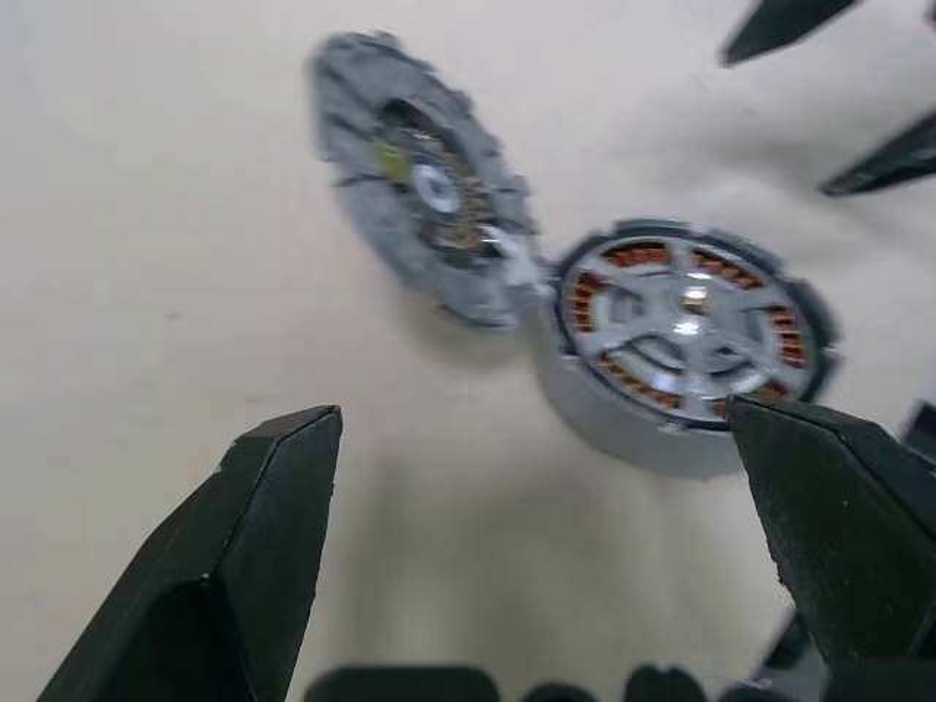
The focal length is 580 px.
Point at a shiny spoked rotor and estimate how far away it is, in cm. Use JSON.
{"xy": [680, 318], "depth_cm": 17.9}
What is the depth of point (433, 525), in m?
0.15
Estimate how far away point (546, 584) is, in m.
0.14
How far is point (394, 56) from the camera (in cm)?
15.8
